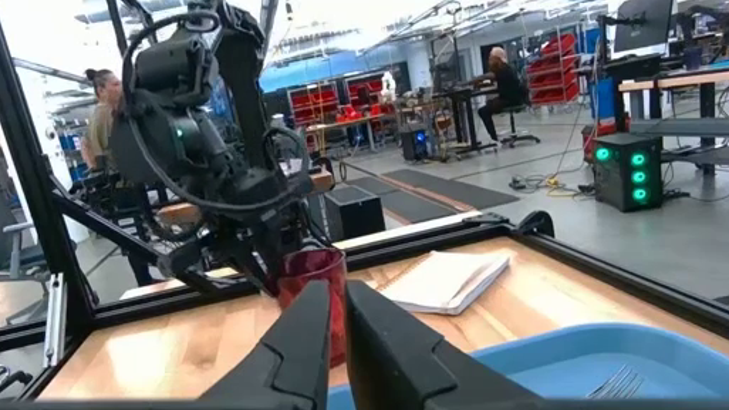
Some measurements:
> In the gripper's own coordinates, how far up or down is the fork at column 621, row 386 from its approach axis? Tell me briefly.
It's 20.0 cm down in the gripper's frame.
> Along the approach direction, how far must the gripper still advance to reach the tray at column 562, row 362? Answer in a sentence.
Measured along the approach axis, the fingertips are short of the tray at column 562, row 362 by 24.8 cm.
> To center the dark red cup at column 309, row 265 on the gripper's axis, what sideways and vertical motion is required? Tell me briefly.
Move the gripper 0.2 cm left and 16.4 cm down.
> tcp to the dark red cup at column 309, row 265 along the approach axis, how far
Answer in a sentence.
The approach depth from the fingertips to the dark red cup at column 309, row 265 is about 34.7 cm.
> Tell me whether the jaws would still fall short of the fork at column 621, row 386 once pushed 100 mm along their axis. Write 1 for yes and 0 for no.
1
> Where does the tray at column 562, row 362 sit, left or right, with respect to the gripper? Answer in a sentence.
In this image, the tray at column 562, row 362 sits on the gripper's right.
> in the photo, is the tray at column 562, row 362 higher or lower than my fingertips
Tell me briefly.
The tray at column 562, row 362 is lower in the photo.
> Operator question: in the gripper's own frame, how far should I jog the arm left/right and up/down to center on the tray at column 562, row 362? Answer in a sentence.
It's 22.5 cm right and 21.2 cm down in the gripper's frame.
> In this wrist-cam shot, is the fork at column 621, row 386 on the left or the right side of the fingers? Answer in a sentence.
Relative to my fingers, the fork at column 621, row 386 is on my right.
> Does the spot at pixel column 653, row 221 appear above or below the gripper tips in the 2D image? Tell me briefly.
In the 2D image, the spot at pixel column 653, row 221 is above the gripper tips.
